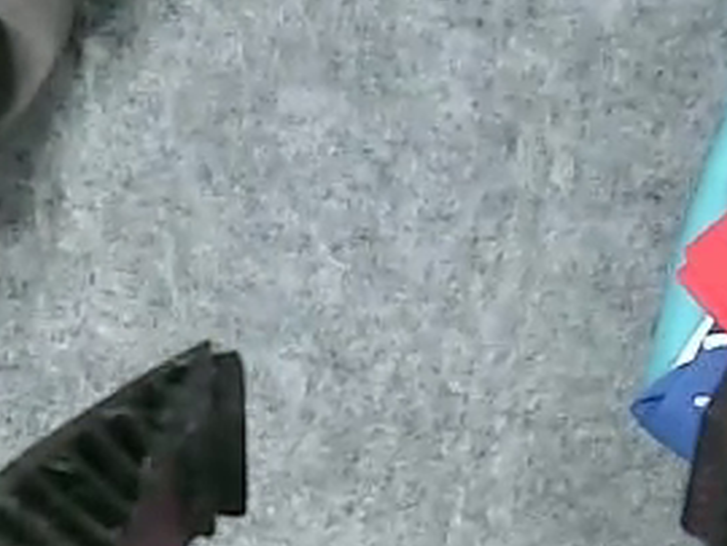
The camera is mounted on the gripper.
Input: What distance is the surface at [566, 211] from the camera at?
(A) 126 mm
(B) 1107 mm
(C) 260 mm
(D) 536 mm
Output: C
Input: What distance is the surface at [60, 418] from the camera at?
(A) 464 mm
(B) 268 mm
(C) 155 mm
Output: B
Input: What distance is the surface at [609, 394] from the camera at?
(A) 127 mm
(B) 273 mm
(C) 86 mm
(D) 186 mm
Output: B
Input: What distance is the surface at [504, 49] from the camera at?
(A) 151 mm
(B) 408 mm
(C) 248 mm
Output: C
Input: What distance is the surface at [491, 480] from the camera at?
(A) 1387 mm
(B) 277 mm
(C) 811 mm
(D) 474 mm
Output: B
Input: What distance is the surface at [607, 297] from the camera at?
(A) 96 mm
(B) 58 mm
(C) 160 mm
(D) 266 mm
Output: D
